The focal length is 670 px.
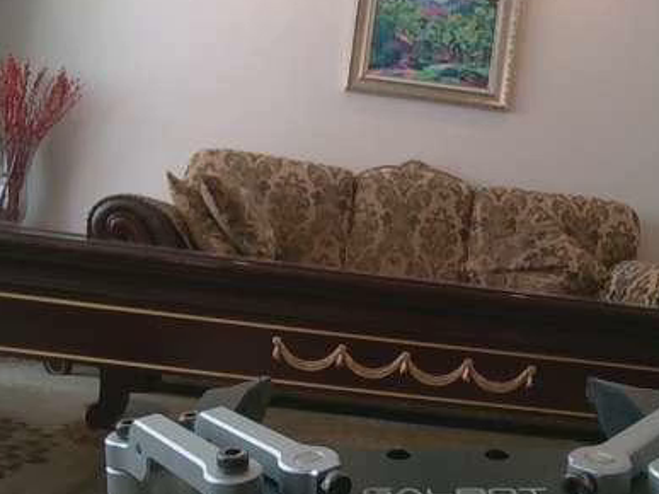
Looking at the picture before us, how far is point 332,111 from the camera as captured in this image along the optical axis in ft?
10.74

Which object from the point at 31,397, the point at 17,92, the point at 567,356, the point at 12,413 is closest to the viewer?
the point at 567,356

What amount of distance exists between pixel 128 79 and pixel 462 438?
2361 millimetres

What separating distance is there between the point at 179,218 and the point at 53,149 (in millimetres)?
1247

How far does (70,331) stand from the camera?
1.18 m

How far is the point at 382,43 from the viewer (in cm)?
325.9

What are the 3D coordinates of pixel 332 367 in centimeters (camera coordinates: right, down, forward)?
(0.7, 20.5, 114.7)

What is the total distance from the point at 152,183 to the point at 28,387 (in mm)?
1305

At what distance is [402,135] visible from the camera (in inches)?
127.87

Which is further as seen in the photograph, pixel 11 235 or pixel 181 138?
pixel 181 138

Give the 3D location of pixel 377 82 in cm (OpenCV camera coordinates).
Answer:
(23.7, -80.8, 325.8)

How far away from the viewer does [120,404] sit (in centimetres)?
190.8

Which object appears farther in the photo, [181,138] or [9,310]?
[181,138]

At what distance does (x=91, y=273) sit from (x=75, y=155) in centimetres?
237.5

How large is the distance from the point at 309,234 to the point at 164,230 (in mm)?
706

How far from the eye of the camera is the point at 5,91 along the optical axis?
3.11 meters

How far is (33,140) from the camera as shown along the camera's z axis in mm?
3217

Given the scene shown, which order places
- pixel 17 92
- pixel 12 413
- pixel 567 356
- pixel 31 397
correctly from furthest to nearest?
pixel 17 92 → pixel 31 397 → pixel 12 413 → pixel 567 356

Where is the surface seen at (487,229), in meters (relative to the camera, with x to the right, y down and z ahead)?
(0.696, -0.079, 2.880)

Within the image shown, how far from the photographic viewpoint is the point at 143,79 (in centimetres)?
333.6

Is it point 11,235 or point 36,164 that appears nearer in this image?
point 11,235

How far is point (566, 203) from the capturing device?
9.489 feet

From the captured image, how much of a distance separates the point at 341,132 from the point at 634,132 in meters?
1.46
